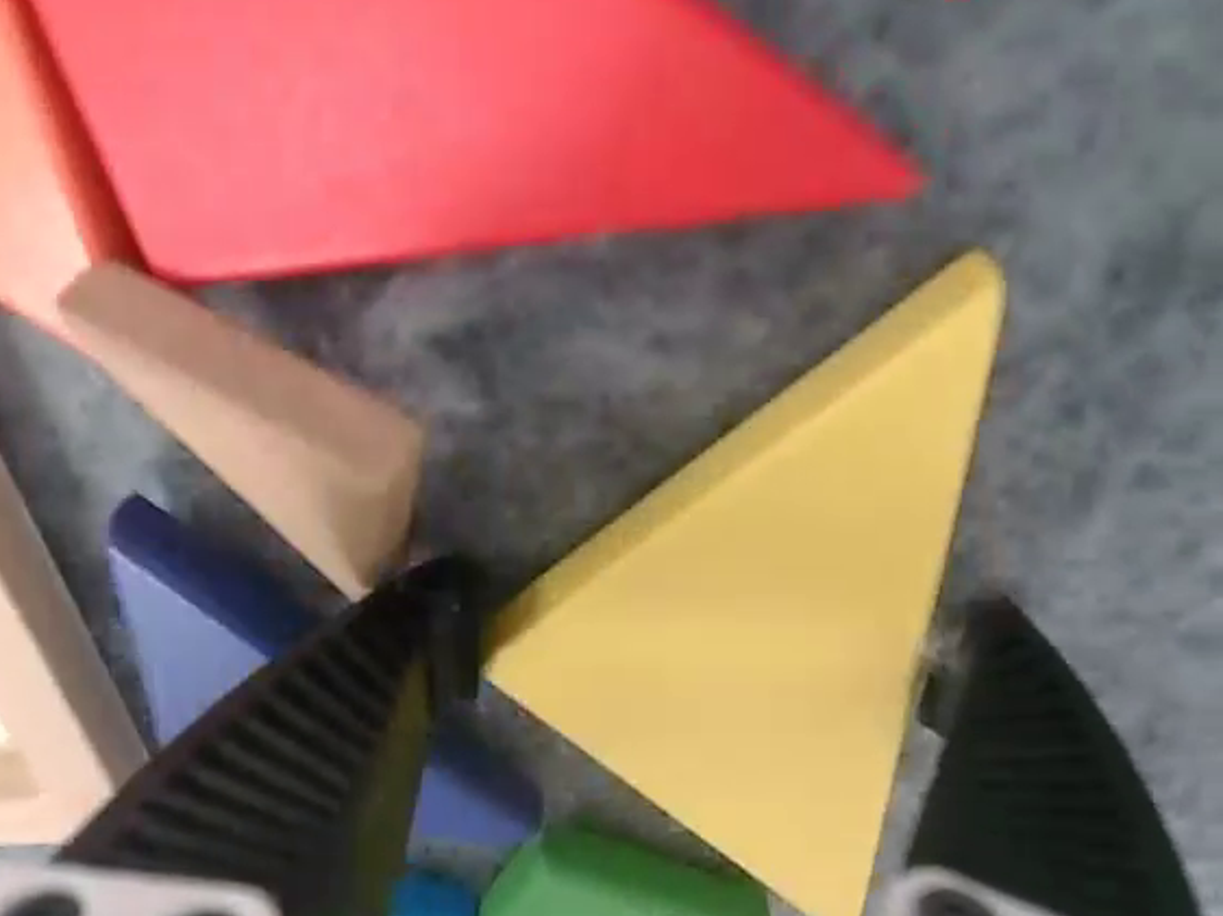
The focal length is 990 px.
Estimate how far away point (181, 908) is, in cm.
7.2
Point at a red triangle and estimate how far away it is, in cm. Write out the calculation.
Pixel: (316, 81)
Opposite edges: (75, 89), (817, 89)
Span in pixels = 817 - 75 = 742 px
Real span ≈ 6.2 cm
Distance = focal length · real span / span in pixels = 990 · 6.2 / 742 = 8.3 cm
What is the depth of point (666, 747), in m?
0.119
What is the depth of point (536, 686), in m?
0.116
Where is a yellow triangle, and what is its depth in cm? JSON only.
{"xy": [723, 647], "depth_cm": 11.0}
